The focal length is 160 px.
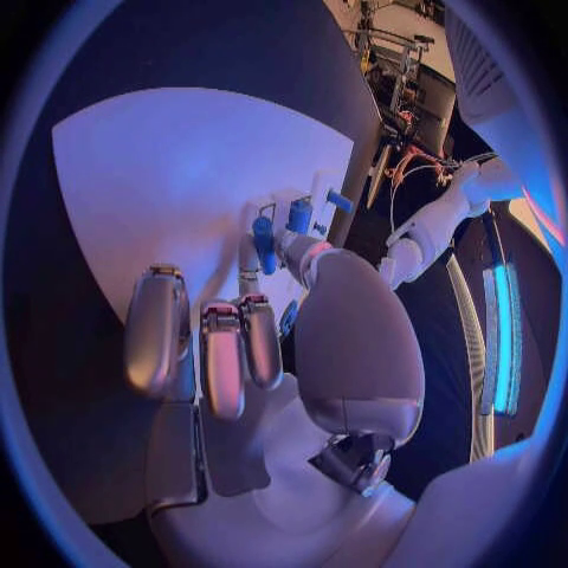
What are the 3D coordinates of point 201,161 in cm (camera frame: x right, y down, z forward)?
(-4.6, -5.6, 7.6)

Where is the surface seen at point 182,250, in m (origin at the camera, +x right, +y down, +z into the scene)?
(-0.064, -0.017, 0.092)

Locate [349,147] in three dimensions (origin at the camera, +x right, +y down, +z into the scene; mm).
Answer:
(135, -211, 253)

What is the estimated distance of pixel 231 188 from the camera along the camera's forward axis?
103 mm

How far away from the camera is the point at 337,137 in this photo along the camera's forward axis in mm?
197

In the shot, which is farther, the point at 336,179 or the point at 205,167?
the point at 336,179

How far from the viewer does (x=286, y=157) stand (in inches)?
5.25

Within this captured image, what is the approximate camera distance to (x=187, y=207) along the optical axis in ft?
0.272

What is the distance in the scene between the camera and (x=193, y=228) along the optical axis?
0.093 meters

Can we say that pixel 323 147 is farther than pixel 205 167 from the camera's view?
Yes

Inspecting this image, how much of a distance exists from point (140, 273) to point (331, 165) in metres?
0.263

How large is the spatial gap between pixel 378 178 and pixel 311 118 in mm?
1682

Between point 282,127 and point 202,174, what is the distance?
3.06 inches

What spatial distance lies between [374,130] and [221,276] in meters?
0.577

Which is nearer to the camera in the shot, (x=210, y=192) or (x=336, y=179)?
(x=210, y=192)

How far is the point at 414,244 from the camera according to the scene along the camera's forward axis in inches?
11.56

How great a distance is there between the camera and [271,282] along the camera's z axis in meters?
0.223

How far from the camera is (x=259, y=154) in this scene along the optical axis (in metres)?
0.108

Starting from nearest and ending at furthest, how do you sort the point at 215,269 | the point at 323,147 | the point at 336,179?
the point at 215,269
the point at 323,147
the point at 336,179

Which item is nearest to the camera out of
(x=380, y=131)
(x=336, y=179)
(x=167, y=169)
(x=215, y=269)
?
(x=167, y=169)

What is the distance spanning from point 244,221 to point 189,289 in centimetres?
6.2

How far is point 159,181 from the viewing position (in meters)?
0.062

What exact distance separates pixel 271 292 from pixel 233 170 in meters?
0.161
